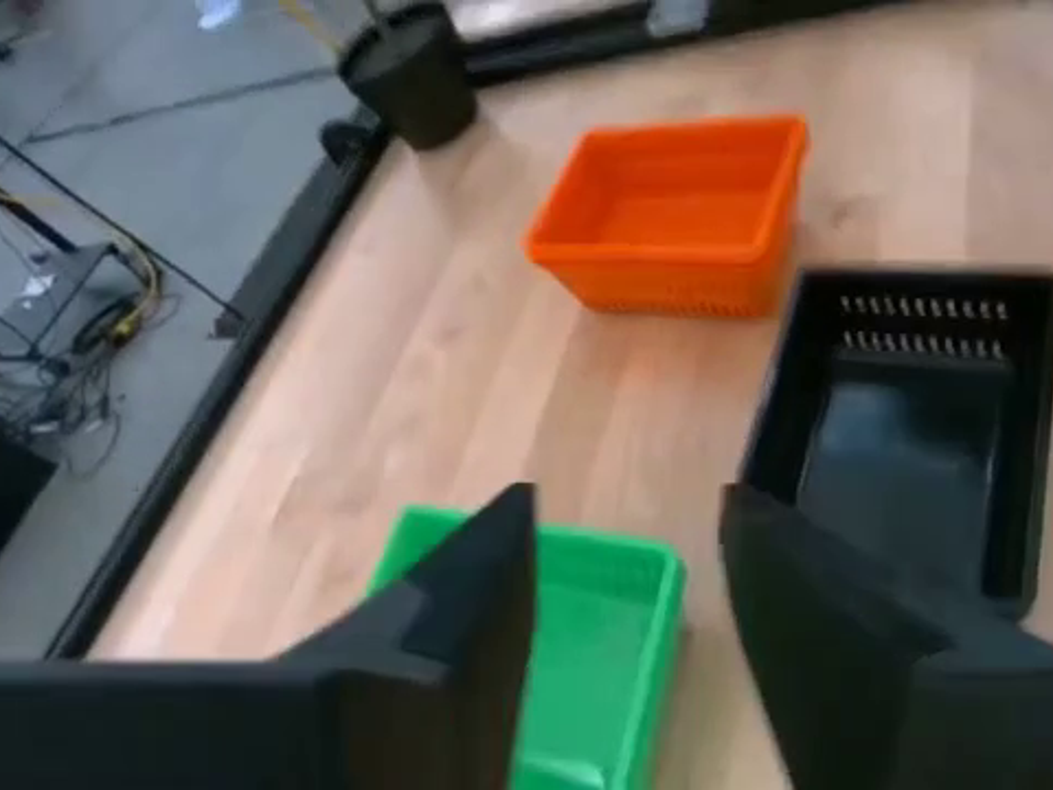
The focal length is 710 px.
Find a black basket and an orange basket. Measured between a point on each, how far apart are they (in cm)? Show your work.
Black basket: at (902, 424), depth ≈ 36.0 cm
Orange basket: at (663, 222), depth ≈ 50.2 cm
Difference across the image ≈ 17.2 cm
Depth difference = 50.2 − 36.0 = 14.2 cm
Distance = √(difference across the image² + depth difference²) = √(17.2² + 14.2²) = 22.3 cm
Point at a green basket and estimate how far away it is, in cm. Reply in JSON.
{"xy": [610, 573], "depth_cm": 34.0}
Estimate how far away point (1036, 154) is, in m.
0.42
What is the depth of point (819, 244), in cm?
44.9
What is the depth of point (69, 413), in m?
2.29
